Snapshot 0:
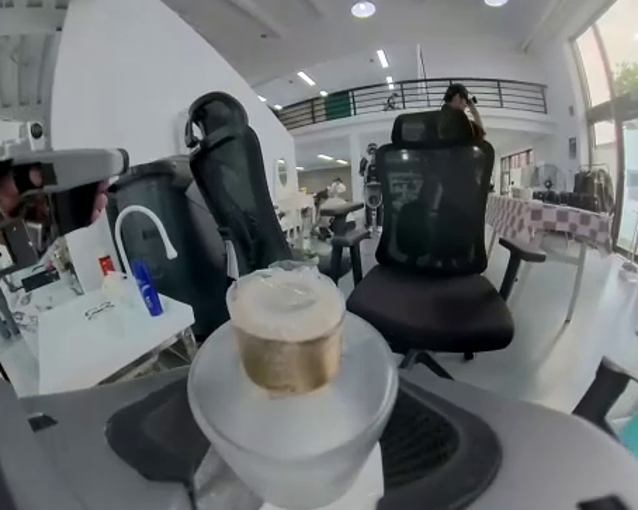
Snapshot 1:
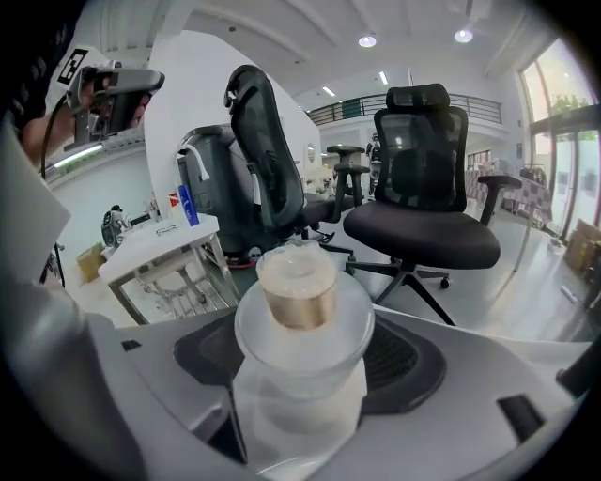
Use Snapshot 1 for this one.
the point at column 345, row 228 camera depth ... 48.3cm.
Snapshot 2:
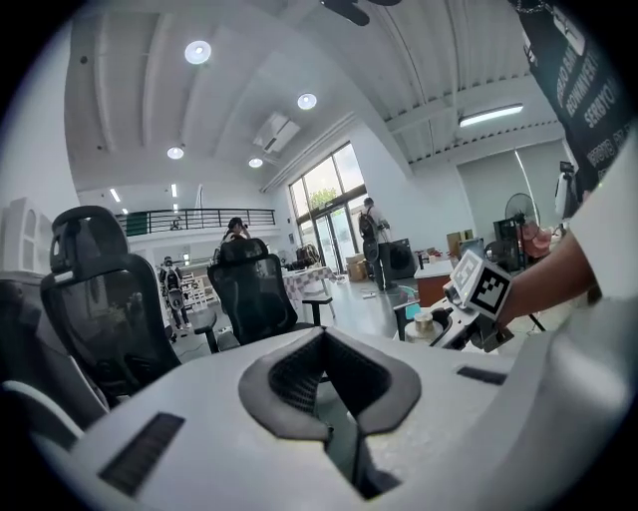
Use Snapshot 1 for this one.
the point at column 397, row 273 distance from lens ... 57.9cm.
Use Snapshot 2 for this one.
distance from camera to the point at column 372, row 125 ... 155.2cm.
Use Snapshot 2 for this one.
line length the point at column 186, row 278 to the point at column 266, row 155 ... 571.9cm.
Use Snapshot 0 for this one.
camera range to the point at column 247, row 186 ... 62.6cm.
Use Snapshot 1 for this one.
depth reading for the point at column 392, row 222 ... 41.8cm.
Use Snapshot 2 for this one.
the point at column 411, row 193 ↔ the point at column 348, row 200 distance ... 207.7cm.
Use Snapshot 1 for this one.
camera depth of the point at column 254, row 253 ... 105.5cm.
